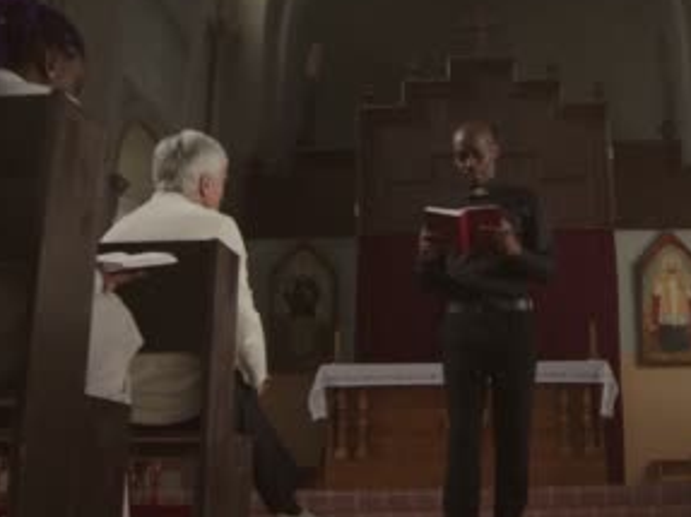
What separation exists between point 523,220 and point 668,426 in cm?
870

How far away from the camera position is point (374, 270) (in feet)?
39.4

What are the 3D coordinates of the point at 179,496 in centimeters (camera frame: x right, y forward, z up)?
(-128, 818, -187)

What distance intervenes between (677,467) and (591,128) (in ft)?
13.6

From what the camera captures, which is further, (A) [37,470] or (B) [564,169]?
(B) [564,169]

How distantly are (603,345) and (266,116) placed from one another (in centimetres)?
520

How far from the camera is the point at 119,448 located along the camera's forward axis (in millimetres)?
2336

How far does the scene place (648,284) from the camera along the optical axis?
1183 cm

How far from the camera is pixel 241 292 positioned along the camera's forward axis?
10.6 ft

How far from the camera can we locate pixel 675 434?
37.7 feet

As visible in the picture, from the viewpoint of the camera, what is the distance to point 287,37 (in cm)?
1404

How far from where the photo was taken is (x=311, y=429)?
1218 centimetres

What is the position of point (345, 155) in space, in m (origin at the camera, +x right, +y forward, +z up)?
(0.02, 13.26, 1.34)

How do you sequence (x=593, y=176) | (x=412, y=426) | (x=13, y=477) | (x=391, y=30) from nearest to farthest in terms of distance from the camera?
(x=13, y=477) < (x=412, y=426) < (x=593, y=176) < (x=391, y=30)

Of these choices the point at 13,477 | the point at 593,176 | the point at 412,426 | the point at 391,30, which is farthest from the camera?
the point at 391,30

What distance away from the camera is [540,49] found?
49.6 ft

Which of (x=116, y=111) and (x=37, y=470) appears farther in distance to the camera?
(x=116, y=111)

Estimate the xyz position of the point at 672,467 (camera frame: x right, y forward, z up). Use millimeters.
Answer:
(3727, 11171, -2398)

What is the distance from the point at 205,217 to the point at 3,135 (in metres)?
1.42

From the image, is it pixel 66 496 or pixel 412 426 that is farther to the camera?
pixel 412 426

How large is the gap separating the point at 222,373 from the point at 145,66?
27.2ft

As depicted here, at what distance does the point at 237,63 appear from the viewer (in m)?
13.3

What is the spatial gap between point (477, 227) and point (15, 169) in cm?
172
